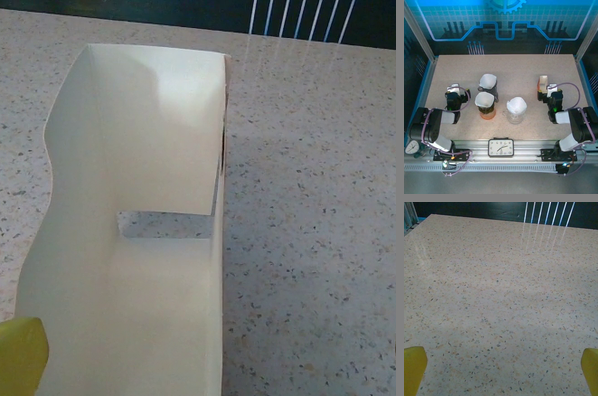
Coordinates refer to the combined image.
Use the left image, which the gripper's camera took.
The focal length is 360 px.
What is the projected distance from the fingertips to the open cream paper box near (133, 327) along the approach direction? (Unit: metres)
0.056 metres
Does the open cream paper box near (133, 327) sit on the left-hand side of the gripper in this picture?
yes
